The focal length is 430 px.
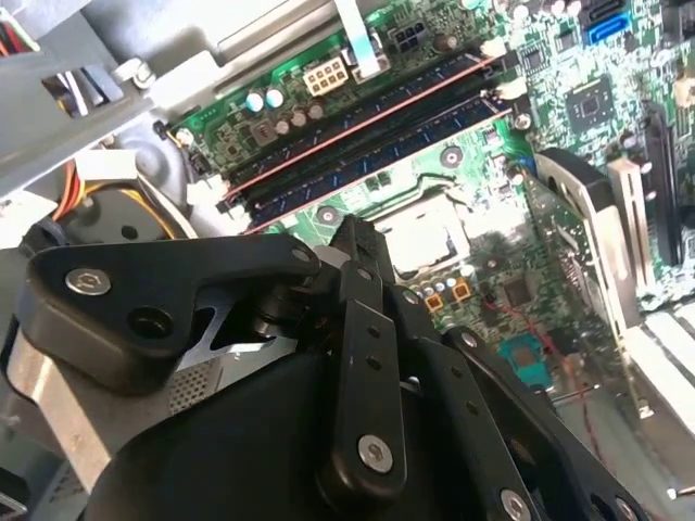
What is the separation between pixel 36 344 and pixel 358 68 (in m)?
0.172

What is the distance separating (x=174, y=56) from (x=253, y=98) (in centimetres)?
5.1

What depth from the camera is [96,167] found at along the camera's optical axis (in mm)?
199

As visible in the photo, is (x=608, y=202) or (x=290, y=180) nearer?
(x=608, y=202)

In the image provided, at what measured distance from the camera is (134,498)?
1.94 inches

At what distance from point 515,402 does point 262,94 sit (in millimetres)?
173

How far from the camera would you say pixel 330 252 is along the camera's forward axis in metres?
0.127

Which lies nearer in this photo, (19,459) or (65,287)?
(65,287)

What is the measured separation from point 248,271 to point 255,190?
0.141m

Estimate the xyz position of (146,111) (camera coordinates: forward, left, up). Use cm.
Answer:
(20.3, 9.6, 7.1)

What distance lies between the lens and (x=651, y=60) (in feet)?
0.668

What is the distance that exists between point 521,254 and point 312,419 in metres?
0.224

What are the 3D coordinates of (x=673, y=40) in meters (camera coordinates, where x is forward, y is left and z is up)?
(0.194, -0.149, 0.100)

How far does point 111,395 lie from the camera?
0.213 feet

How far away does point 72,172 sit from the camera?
7.84 inches

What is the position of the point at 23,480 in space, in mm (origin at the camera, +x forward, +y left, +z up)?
(175, 133, -91)

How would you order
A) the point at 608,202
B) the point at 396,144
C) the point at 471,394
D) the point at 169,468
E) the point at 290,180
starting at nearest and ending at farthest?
the point at 169,468, the point at 471,394, the point at 608,202, the point at 396,144, the point at 290,180

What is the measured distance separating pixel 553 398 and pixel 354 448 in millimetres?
251

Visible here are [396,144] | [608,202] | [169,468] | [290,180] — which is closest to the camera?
[169,468]

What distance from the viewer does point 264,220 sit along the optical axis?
0.215 m

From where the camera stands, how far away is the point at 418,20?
192mm

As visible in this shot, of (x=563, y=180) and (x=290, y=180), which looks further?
(x=290, y=180)

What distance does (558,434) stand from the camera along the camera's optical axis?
0.091 m
